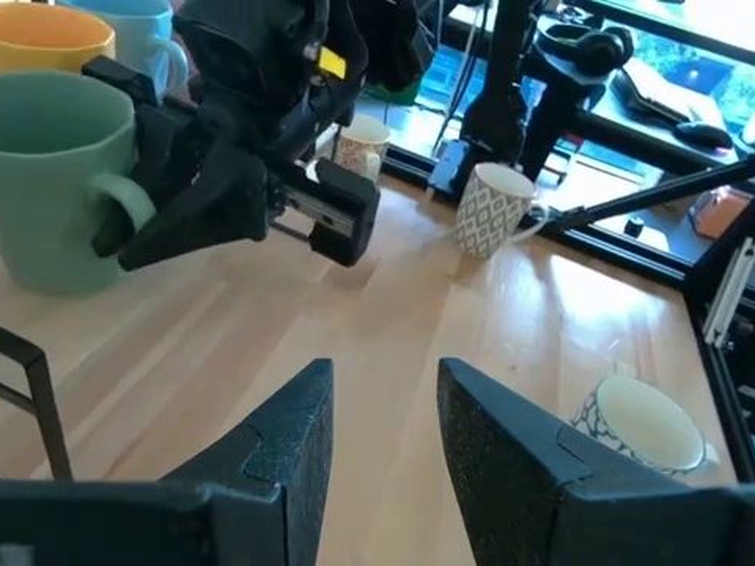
Compared with the fingertips, the blue mug at <148, 52> sits off to the side by 15.9 cm to the left.
Of the green mug at <33, 126> and the grey-patterned mug at <631, 417>, the manipulator's fingertips sit nearer to the green mug.
The blue mug at <148, 52> lies ahead of the gripper tips, along the gripper axis, by 34.0 cm.
